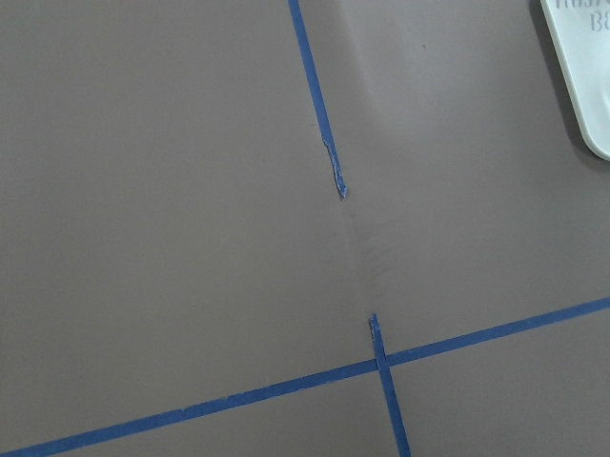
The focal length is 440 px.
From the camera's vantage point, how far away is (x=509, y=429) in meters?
0.38

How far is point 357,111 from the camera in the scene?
16.60 inches

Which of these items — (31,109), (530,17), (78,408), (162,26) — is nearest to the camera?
(78,408)

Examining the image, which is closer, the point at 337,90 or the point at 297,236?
the point at 297,236

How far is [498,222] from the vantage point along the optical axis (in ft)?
1.37

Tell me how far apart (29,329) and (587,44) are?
23.65 inches

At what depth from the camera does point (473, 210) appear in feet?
1.37

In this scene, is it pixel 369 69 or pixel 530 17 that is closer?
pixel 369 69

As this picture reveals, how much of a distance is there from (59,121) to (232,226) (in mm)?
174

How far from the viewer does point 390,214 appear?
405 mm

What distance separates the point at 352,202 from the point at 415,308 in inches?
4.33

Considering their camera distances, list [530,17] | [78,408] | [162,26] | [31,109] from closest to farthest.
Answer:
[78,408]
[31,109]
[162,26]
[530,17]

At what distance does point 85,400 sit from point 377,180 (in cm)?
30.4

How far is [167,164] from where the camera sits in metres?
0.39

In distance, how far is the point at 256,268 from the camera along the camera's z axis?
1.244ft

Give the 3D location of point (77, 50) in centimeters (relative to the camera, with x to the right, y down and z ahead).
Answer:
(-20.4, -16.2, 39.6)

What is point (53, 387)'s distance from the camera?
0.34m

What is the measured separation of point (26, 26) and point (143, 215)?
206 mm

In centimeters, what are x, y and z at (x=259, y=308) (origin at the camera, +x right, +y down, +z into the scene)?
(-3.8, 6.6, 37.3)

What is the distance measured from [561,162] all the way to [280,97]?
0.28m

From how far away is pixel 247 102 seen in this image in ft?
1.34

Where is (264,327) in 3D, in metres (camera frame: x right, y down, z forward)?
(-0.034, 0.080, 0.370)

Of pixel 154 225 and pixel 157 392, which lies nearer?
pixel 157 392
